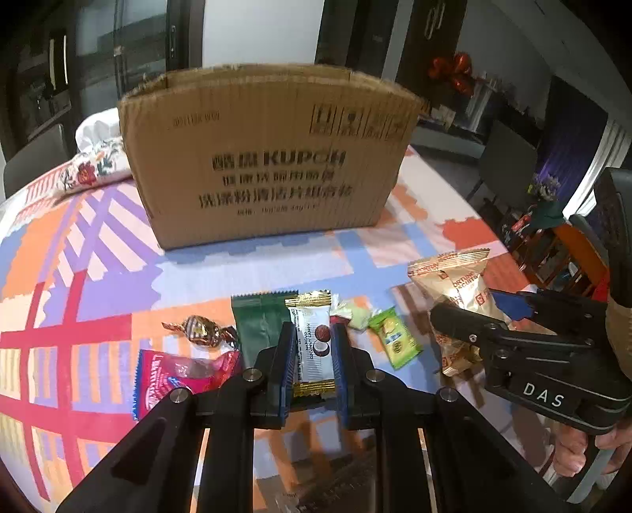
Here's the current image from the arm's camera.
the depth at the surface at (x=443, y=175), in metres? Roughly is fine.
2.05 m

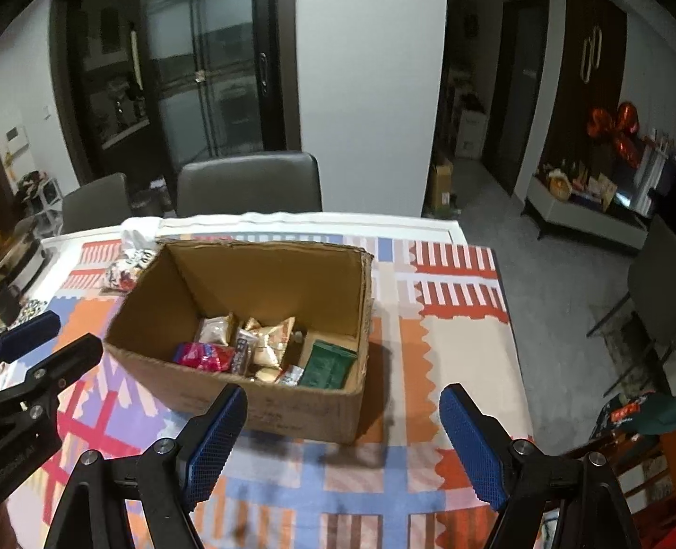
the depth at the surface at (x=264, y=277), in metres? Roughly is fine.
0.31 m

